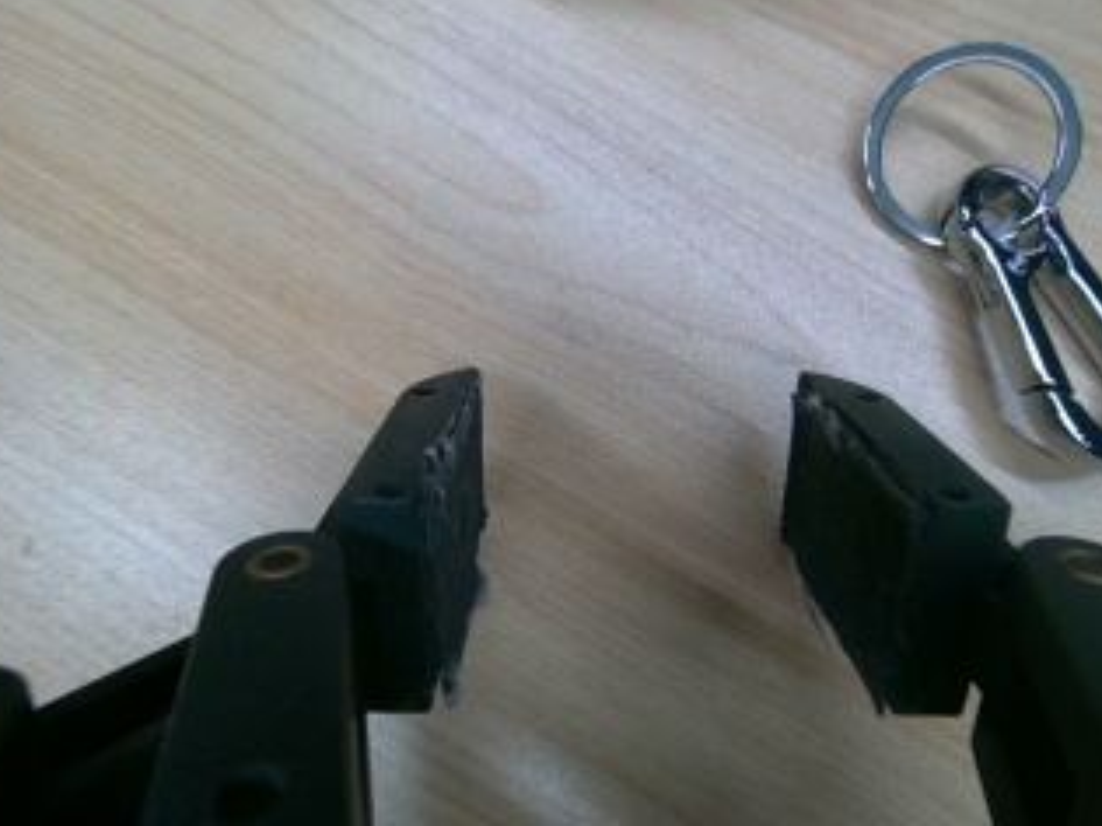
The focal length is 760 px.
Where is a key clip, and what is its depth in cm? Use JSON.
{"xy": [1002, 232], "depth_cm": 11.3}
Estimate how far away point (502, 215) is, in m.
0.118
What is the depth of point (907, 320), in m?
0.116
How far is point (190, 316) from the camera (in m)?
0.115
